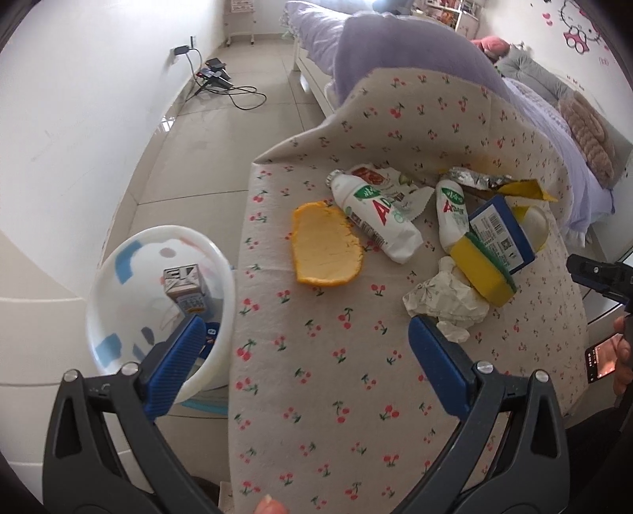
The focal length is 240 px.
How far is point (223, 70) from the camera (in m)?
1.117
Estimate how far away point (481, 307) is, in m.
0.167
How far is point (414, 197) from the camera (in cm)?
26.8
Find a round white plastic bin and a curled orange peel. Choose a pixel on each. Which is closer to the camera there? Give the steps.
Round white plastic bin: pixel (158, 305), depth ≈ 31.5 cm
Curled orange peel: pixel (326, 249), depth ≈ 21.1 cm
Depths: 21.1 < 31.5
Closer to the camera: curled orange peel
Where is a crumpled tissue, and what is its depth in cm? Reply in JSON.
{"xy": [445, 297], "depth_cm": 17.7}
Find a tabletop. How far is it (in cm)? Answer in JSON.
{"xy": [328, 395], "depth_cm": 16.5}
